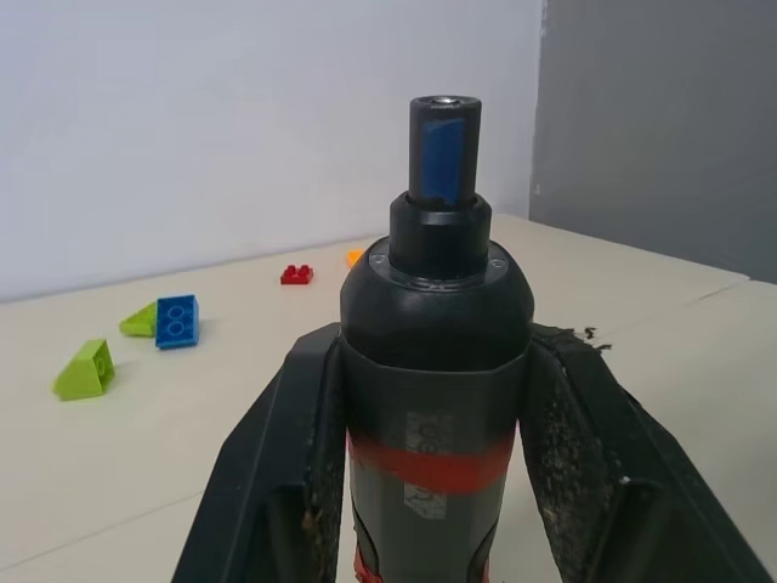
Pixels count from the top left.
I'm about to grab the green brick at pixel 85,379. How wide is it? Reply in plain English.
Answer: Looks like 3.0 centimetres.
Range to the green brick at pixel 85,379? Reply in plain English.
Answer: The green brick at pixel 85,379 sits about 33.0 centimetres away.
